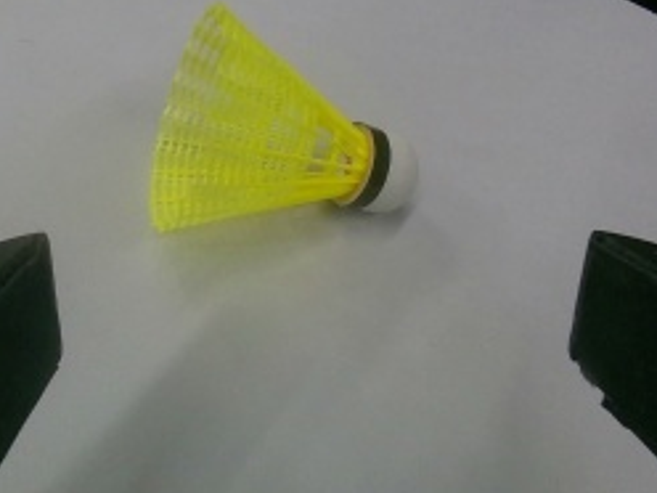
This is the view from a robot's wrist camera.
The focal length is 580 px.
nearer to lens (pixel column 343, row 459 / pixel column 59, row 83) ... pixel column 343, row 459
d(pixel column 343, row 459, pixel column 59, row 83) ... 158 millimeters
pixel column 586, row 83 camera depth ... 277 millimeters
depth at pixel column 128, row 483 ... 131 millimeters
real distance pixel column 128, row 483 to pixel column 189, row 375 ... 30 millimeters
